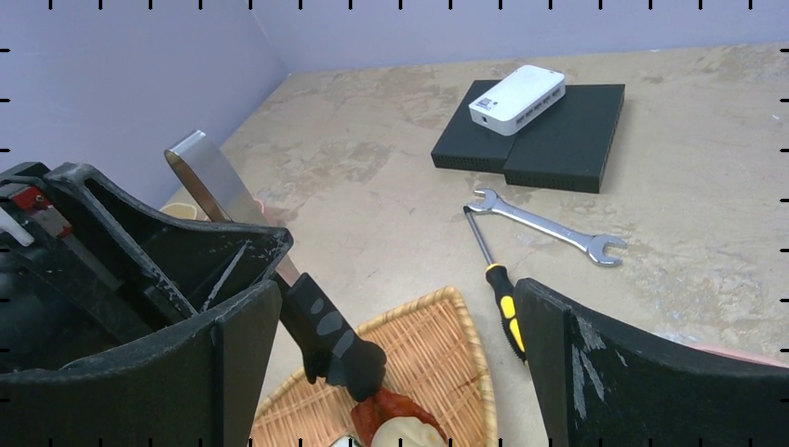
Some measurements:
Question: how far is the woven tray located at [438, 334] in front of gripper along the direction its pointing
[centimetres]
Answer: 9.0 cm

